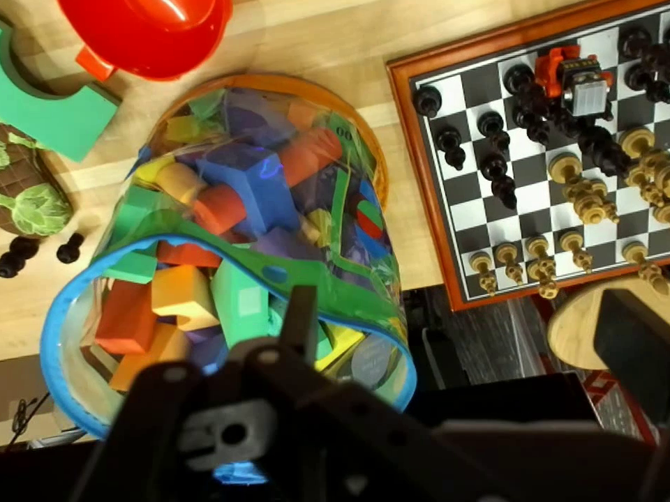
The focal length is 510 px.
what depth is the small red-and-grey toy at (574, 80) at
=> 45.8cm
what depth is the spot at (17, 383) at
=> 210.5cm
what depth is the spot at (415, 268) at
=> 69.8cm
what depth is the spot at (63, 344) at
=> 39.5cm
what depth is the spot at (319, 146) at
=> 45.6cm
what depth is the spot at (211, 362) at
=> 47.2cm
